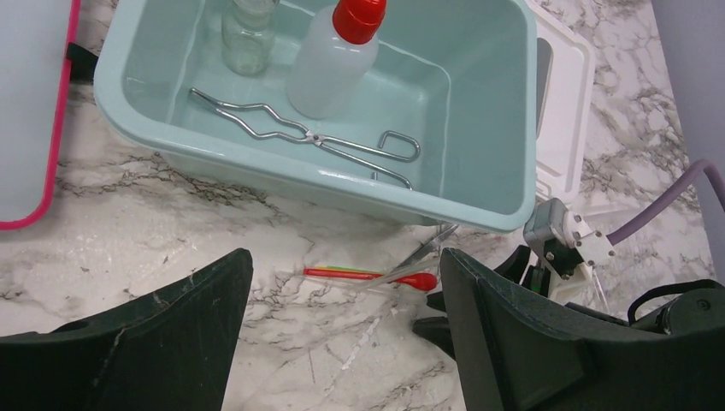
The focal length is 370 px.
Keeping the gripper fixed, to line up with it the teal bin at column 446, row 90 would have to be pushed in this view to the left.
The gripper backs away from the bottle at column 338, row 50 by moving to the right.
